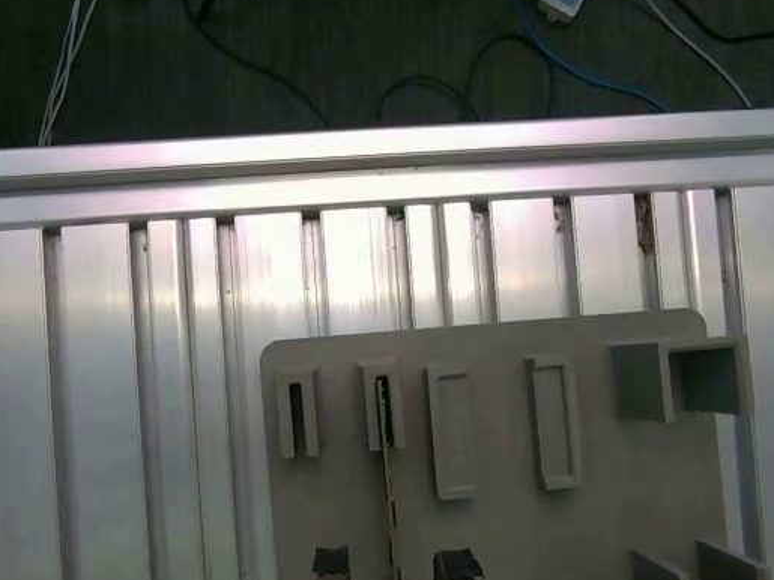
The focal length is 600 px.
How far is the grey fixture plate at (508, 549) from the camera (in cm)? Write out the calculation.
Real span ≈ 20.5 cm
Edges: (275, 525), (720, 488)
Span in pixels = √((720 − 275)² + (525 − 488)²) = 447 px
Depth = focal length × real span ÷ span in pixels = 600 × 20.5 ÷ 447 = 27.5 cm
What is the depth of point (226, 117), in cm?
112.8
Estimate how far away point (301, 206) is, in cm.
27.8
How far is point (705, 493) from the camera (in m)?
0.272
